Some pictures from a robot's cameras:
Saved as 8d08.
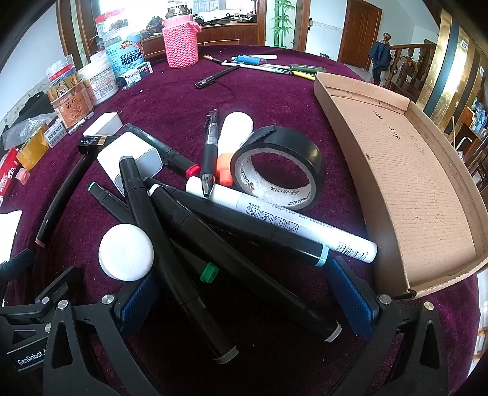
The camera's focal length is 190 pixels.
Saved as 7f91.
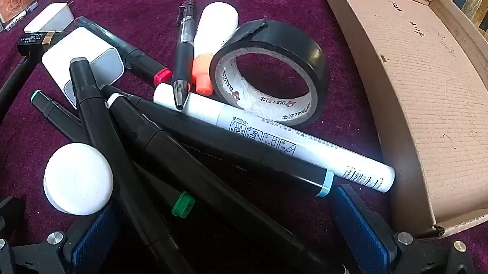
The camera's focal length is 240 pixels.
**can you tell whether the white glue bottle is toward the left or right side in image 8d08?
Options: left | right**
right

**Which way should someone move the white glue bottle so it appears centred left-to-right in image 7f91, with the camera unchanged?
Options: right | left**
left

